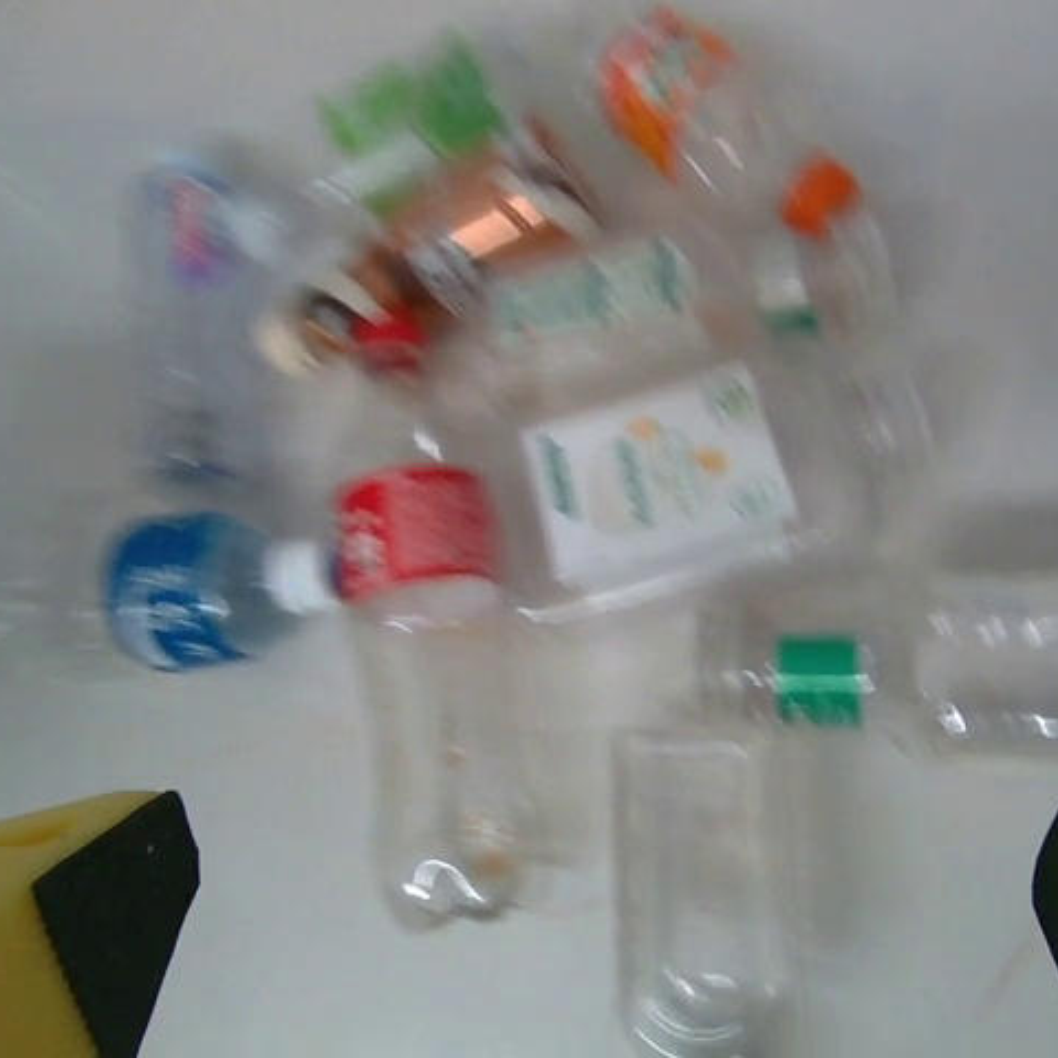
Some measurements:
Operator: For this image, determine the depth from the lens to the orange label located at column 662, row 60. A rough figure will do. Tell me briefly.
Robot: 350 mm from the camera.
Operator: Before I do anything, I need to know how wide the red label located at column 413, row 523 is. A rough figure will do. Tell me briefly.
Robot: I'd estimate 58 mm.
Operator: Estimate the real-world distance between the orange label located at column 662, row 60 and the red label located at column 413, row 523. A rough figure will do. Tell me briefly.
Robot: Roughly 213 mm.
